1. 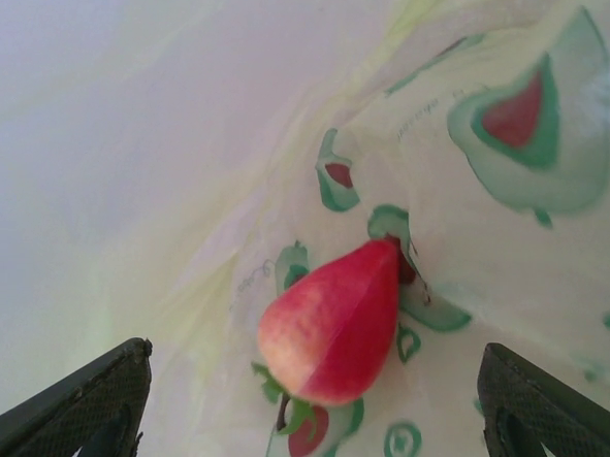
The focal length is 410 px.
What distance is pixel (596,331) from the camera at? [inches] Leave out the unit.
5.1

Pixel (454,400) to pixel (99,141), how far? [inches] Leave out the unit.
13.8

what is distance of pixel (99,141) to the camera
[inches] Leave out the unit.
14.4

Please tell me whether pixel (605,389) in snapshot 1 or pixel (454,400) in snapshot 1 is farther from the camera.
pixel (454,400) in snapshot 1

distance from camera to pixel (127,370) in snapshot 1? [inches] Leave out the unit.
3.4

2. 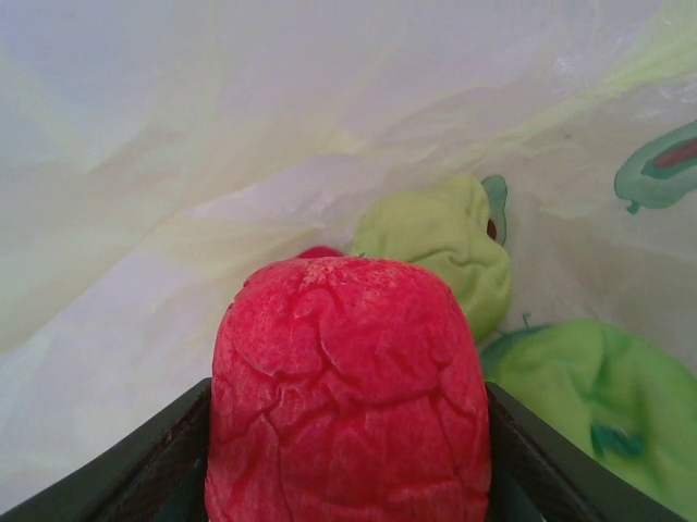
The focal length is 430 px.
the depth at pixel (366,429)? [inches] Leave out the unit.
2.9

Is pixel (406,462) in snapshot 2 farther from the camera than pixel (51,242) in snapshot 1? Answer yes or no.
No.

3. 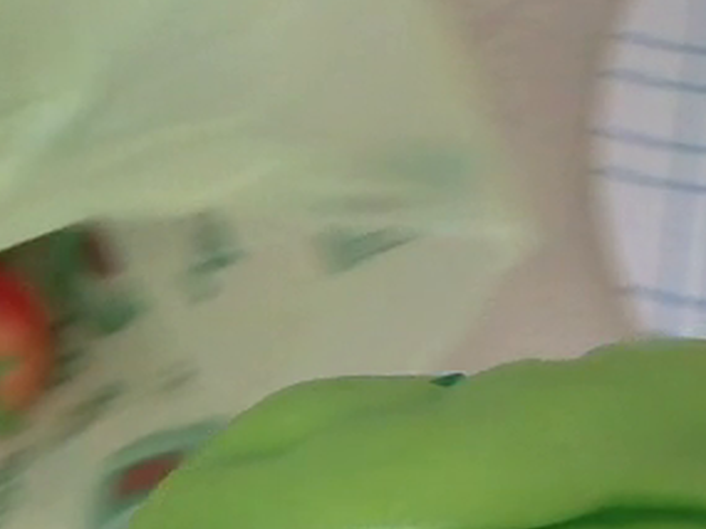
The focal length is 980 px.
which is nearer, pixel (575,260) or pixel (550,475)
pixel (550,475)

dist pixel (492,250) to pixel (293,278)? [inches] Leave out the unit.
2.5

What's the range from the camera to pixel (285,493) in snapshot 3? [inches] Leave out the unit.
3.0

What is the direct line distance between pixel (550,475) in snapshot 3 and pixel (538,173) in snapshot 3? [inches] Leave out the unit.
9.2

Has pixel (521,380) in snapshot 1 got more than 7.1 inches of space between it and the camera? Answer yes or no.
No.

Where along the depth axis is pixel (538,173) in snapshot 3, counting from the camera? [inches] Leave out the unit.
11.7

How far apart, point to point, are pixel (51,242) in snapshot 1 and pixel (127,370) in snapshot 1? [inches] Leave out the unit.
13.6

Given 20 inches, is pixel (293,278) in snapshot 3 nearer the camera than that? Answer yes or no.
Yes.

